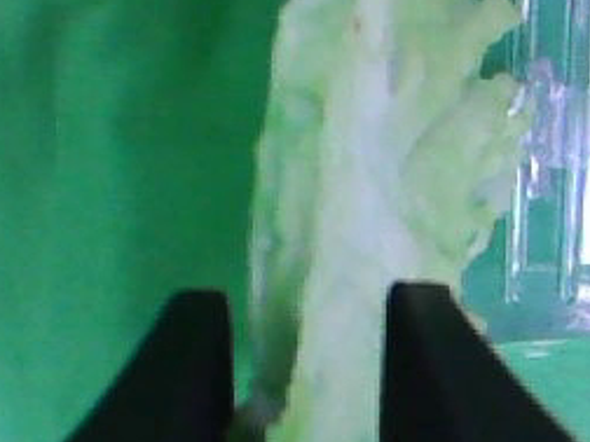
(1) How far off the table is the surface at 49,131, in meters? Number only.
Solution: 0.000
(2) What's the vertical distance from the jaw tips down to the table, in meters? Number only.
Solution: 0.082
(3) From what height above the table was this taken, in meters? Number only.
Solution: 0.193
